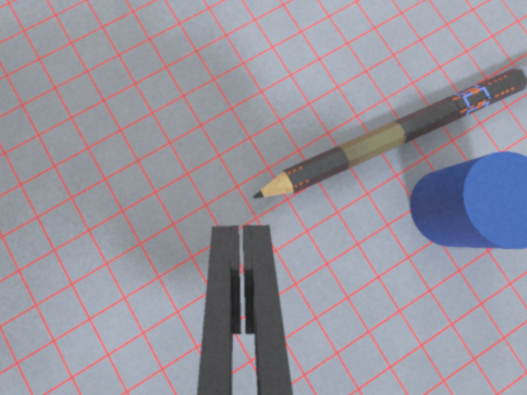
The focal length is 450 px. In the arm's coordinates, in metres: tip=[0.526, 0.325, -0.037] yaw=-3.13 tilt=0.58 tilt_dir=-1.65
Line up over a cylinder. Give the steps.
Cylinder: pixel (480, 202)
Going straight down, the gripper lands at: (236, 252)
Offset right in the picture ~ 0.075 m
Offset up in the picture ~ 0.015 m
Picture right, in the arm's axes = (cos(yaw), sin(yaw)) = (cos(-3.13), sin(-3.13)) = (-1.000, -0.012)
Picture up, in the arm's axes = (-sin(yaw), cos(yaw)) = (0.012, -1.000)
Move = offset right * picture right + offset up * picture up = 0.075 * (-1.000, -0.012) + 0.015 * (0.012, -1.000) = (-0.075, -0.016) m
Goal = tip + move = (0.526, 0.325) + (-0.075, -0.016) = (0.451, 0.309) m
Distance to move = sqrt((-0.075)**2 + (-0.016)**2) = 0.077 m
Lined up before moving (within 0.02 m)? 0.077 >= 0.02, so no
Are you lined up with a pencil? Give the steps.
Pencil: pixel (403, 131)
Going straight down, the gripper lands at: (236, 252)
Offset right in the picture ~ 0.067 m
Offset up in the picture ~ 0.045 m
Picture right, in the arm's axes = (cos(yaw), sin(yaw)) = (cos(-3.13), sin(-3.13)) = (-1.000, -0.012)
Picture up, in the arm's axes = (-sin(yaw), cos(yaw)) = (0.012, -1.000)
Move = offset right * picture right + offset up * picture up = 0.067 * (-1.000, -0.012) + 0.045 * (0.012, -1.000) = (-0.066, -0.046) m
Goal = tip + move = (0.526, 0.325) + (-0.066, -0.046) = (0.460, 0.279) m
Distance to move = sqrt((-0.066)**2 + (-0.046)**2) = 0.080 m
Lined up (within 0.02 m)? 0.080 >= 0.02, so no
